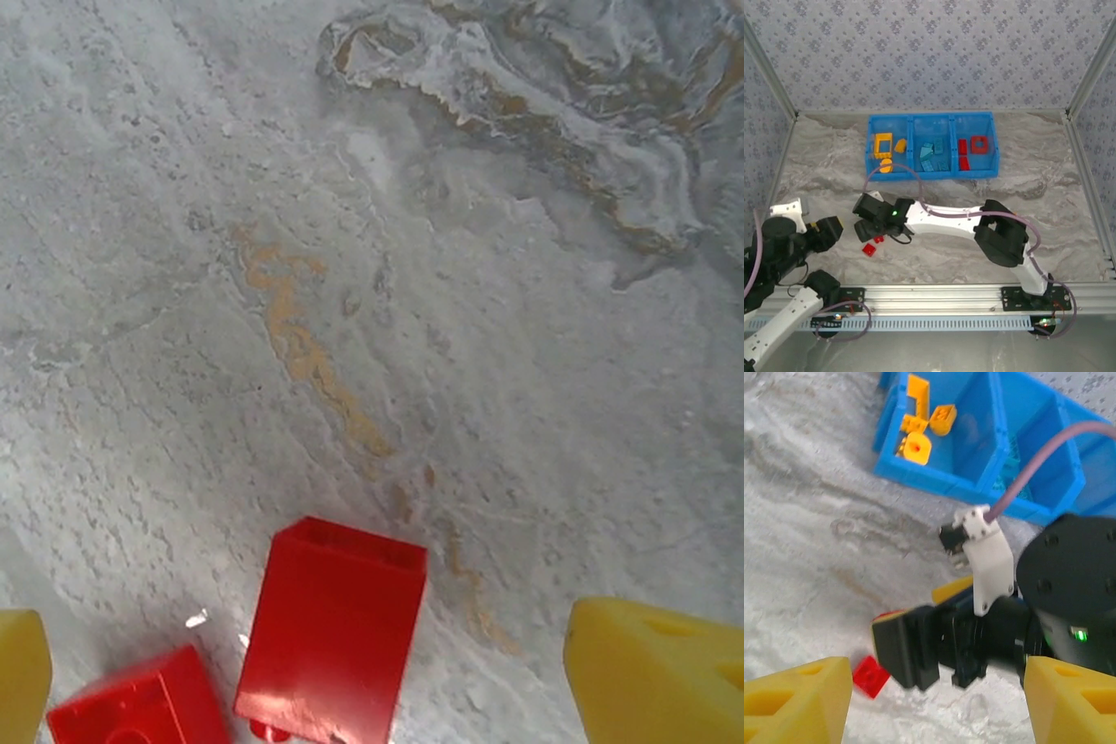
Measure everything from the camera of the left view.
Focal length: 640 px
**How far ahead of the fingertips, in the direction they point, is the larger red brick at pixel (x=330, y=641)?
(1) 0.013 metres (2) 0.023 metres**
(2)

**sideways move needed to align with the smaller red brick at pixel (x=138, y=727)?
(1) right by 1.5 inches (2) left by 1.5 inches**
(2)

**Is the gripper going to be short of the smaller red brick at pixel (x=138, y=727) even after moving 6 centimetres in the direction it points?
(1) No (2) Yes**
(1)

